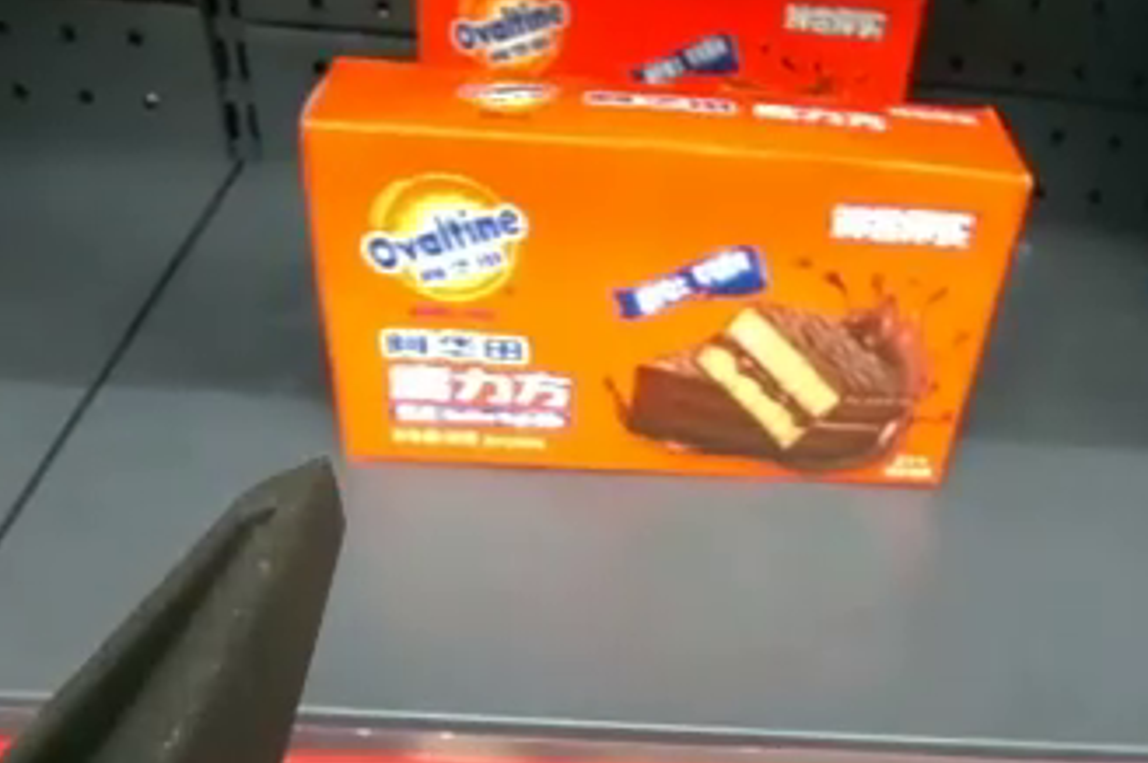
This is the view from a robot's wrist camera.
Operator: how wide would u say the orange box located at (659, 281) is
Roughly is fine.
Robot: around 10 cm
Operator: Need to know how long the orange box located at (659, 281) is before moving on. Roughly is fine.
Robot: around 17 cm
